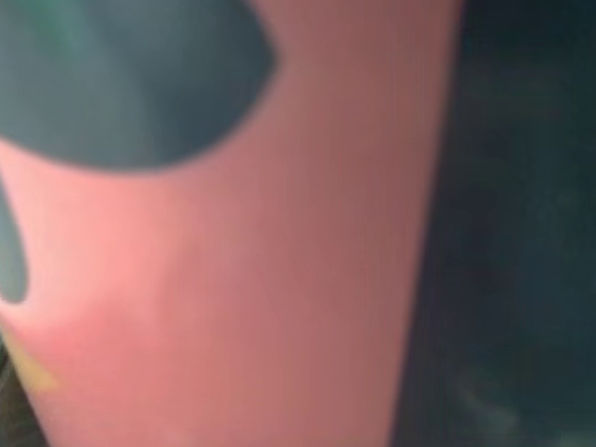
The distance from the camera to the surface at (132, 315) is 7 cm.
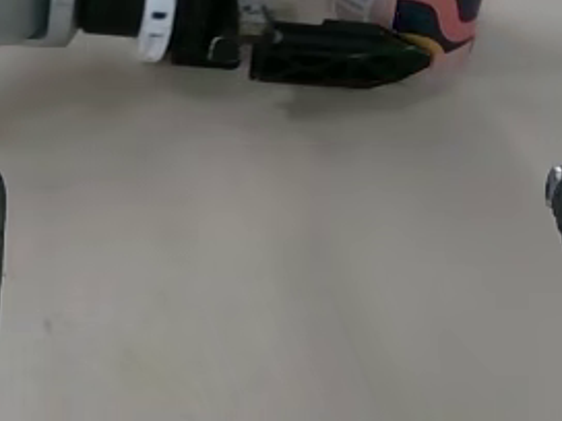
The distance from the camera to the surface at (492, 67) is 33 cm.
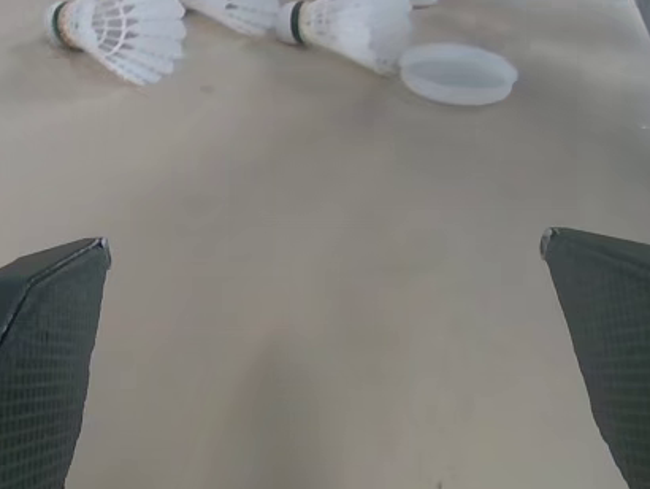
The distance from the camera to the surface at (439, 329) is 20 cm.
